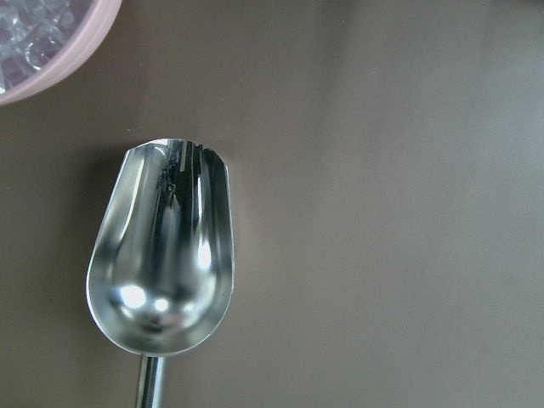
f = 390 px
Question: Which one is deeper in the image, the metal scoop at (x=161, y=272) or the point at (x=473, y=314)? Reply in plain English.
Answer: The point at (x=473, y=314) sits farther back.

Question: Estimate the distance from the camera to the point at (x=373, y=191). Use millimeters. No need to be exact. Reply in plain English.
Answer: Close to 303 mm.

Question: distance camera the point at (x=112, y=225)
Use millimeters. No need to be exact. Reply in plain English.
Answer: It's roughly 267 mm from the lens.

Question: Can you tell me whether the point at (x=133, y=171) or the point at (x=10, y=44) is closer to the camera? Reply in plain English.
Answer: It's the point at (x=10, y=44).

Question: How far apart, point to point, are the metal scoop at (x=161, y=272) and the point at (x=10, y=44) (millimeters)? No need to be exact. Reply in plain English.
Answer: It comes to 164 mm.

Question: is the point at (x=138, y=331) closer than 140 mm to the camera
Answer: no

